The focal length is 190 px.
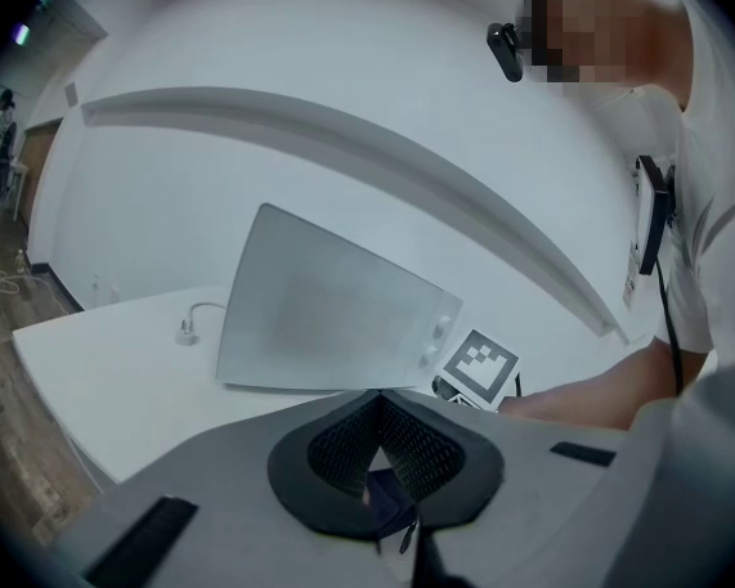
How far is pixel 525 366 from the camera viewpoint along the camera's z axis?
0.959 meters

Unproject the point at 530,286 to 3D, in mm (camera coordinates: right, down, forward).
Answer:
(916, -45, 887)

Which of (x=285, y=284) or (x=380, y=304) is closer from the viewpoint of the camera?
(x=285, y=284)

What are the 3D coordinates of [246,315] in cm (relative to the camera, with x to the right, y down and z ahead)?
(-14.9, 2.7, 21.9)

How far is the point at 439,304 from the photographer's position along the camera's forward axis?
0.397 m

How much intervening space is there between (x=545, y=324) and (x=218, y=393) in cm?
150.3

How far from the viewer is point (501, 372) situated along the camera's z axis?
14.6 centimetres

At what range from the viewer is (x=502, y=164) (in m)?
0.614

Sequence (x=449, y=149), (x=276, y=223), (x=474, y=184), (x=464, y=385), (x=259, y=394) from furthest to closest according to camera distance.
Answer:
(x=474, y=184) → (x=449, y=149) → (x=259, y=394) → (x=276, y=223) → (x=464, y=385)

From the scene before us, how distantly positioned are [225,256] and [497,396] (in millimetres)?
940

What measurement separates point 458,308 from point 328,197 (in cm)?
63.5

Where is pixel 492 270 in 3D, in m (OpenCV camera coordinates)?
(0.612, -0.116, 0.846)

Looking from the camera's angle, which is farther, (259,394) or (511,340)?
(511,340)

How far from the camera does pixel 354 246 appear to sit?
0.268 metres

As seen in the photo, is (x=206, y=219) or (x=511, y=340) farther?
(x=511, y=340)

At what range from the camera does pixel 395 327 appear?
0.353m

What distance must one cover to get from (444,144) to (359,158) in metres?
0.344

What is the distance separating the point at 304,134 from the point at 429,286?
83.4 cm

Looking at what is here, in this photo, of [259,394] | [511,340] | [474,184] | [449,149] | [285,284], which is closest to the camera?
[285,284]

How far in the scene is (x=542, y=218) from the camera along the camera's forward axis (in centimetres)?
66.6

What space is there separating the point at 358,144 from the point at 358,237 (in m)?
0.407

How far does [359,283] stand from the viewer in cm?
28.9

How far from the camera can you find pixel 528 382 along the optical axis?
985 millimetres
